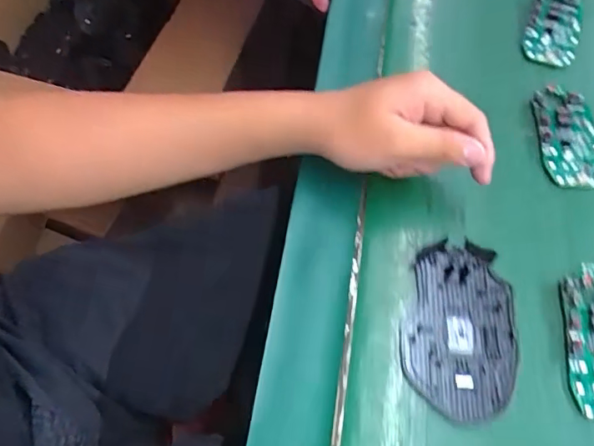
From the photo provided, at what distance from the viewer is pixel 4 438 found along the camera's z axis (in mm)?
330

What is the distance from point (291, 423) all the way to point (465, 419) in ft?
0.371

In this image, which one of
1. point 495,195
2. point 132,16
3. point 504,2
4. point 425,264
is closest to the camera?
point 425,264

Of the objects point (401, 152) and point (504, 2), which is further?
point (504, 2)

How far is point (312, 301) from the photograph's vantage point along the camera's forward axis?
0.349 meters

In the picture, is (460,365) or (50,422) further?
(50,422)

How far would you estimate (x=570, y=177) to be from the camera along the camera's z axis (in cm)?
37.7

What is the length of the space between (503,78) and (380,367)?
0.403m

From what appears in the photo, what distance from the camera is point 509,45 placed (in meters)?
0.539

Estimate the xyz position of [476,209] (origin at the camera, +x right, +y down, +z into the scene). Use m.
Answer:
(0.166, -0.013, 0.447)

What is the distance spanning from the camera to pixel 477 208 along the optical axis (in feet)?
1.467

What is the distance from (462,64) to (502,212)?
212 millimetres

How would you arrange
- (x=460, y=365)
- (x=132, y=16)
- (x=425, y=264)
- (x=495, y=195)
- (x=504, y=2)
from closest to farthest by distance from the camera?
(x=460, y=365)
(x=425, y=264)
(x=495, y=195)
(x=504, y=2)
(x=132, y=16)

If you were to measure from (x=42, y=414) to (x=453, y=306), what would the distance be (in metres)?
0.310

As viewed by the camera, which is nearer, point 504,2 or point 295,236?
point 295,236

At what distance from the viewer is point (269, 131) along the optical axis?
0.351 metres

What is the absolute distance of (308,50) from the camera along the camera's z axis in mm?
895

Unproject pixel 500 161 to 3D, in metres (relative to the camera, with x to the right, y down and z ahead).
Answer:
(0.184, -0.056, 0.437)

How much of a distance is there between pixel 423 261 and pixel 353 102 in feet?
0.404

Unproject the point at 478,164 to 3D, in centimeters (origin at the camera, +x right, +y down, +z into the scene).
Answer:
(12.2, -4.0, 32.4)

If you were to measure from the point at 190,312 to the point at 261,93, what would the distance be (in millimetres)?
237

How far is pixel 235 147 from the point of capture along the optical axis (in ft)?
1.190

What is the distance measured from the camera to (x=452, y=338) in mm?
323
